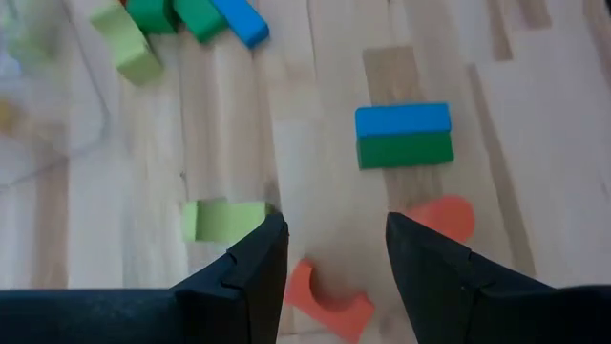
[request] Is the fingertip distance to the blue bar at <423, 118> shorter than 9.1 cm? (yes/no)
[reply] No.
